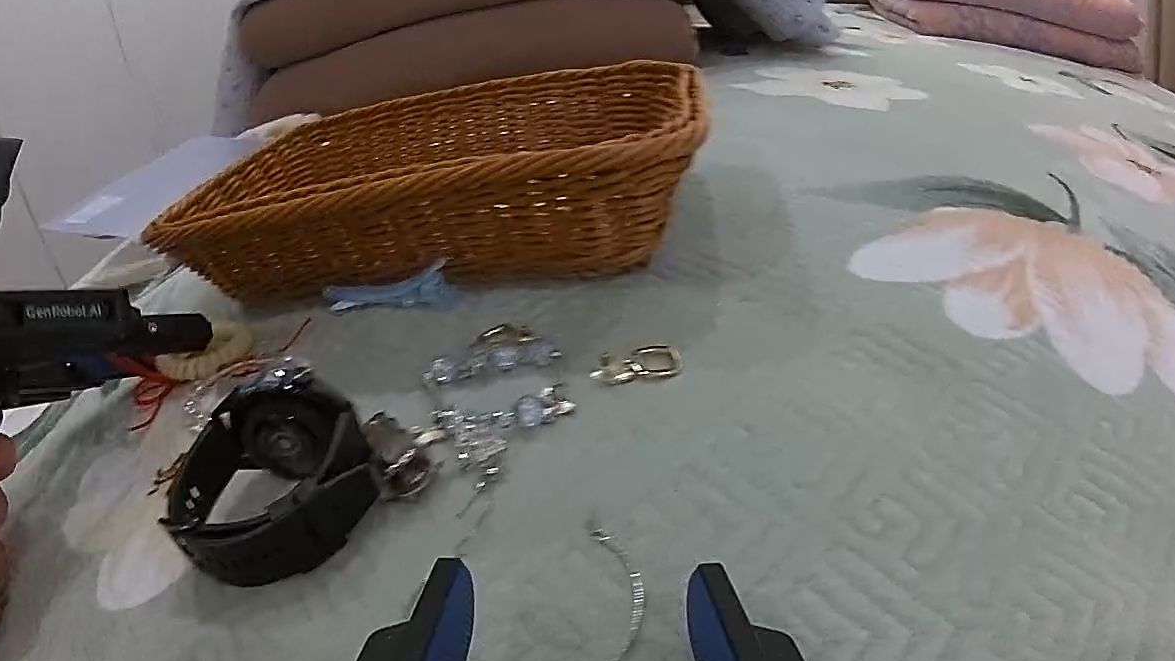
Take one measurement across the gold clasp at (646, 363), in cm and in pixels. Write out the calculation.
Real size ≈ 2.9 cm
Endpoints: (594, 370), (680, 360)
Size in pixels = √((680 - 594)² + (370 - 360)²) = 87 px
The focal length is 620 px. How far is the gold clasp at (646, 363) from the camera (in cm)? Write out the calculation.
Depth = focal length · real size / size in pixels = 620 · 2.9 / 87 = 20.7 cm
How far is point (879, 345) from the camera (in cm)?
19.7
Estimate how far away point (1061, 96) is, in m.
0.51
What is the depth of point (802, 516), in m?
0.15
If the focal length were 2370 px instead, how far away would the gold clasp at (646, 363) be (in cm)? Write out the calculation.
Depth = focal length · real size / size in pixels = 2370 · 2.9 / 87 = 79.0 cm
